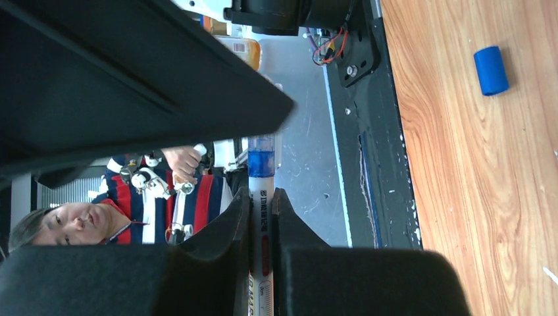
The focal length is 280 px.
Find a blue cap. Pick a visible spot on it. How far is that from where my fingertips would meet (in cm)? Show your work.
Where the fingertips would meet: pixel (265, 193), depth ≈ 14.9 cm
Blue cap: pixel (489, 62), depth ≈ 19.3 cm
Ahead = object depth - fingertip depth = 19.3 - 14.9 = 4.4 cm
Right of the fingertips ≈ 15.2 cm
Down from the fingertips ≈ -8.4 cm
Total distance = sqrt(ahead^2 + right^2 + down^2) = sqrt(4.4^2 + 15.2^2 + (-8.4)^2) = 17.9 cm
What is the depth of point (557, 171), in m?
0.17
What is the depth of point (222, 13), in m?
0.30
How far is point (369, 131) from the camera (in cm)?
33.7
